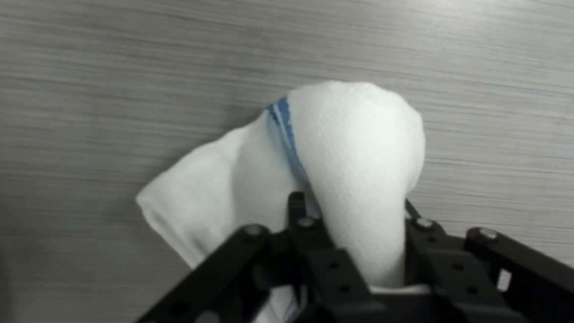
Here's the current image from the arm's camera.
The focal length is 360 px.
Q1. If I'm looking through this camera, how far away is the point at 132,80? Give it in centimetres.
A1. About 15.2 centimetres from the camera.

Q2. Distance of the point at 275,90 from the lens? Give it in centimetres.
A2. It's 16.3 centimetres away.

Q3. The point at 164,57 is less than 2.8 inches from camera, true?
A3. no

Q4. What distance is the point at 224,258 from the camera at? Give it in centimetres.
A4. Maybe 10.5 centimetres.

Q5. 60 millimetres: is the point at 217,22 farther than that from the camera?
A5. yes

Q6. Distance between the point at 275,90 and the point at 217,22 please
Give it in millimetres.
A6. It's about 37 millimetres.

